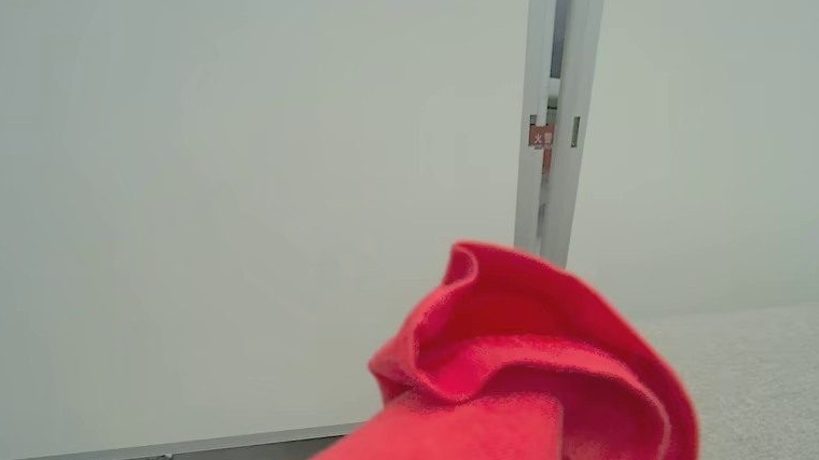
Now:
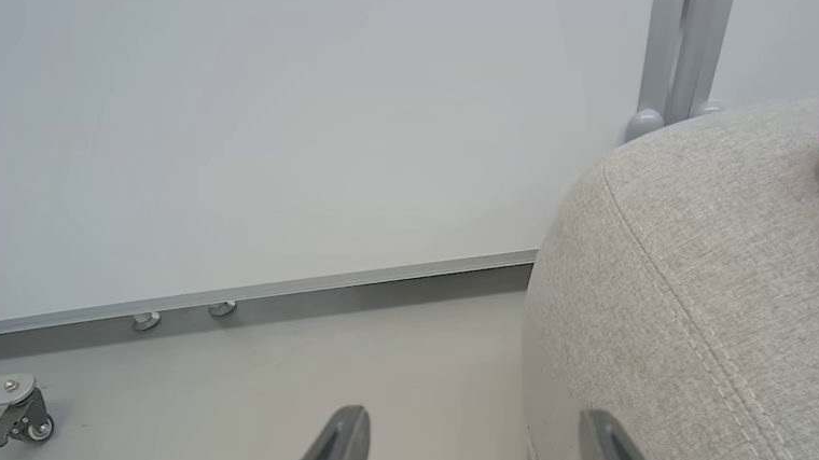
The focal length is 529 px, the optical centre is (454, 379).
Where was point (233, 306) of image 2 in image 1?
[170, 458]
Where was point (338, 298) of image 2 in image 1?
[268, 452]
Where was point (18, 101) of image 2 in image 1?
[19, 290]
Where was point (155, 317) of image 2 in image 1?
out of view
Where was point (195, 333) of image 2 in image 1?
out of view
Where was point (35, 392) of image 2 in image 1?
out of view
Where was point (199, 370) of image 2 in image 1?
out of view
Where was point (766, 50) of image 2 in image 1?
[593, 279]
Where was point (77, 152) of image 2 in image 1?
[59, 329]
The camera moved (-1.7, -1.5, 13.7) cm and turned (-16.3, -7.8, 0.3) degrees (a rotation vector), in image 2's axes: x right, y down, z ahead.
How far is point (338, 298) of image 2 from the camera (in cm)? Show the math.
In image 1: (268, 452)
Lens distortion: small
With the camera's turn undone = (268, 452) rotated by (16.3, 7.8, -0.3) degrees = (346, 301)
Shift in x = 346 - 338 = 8 px, too small to triangulate
Estimated depth: about 76.0 cm
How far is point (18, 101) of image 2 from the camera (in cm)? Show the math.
In image 1: (19, 290)
Lens distortion: too large to triangulate
Estimated depth: about 48.1 cm
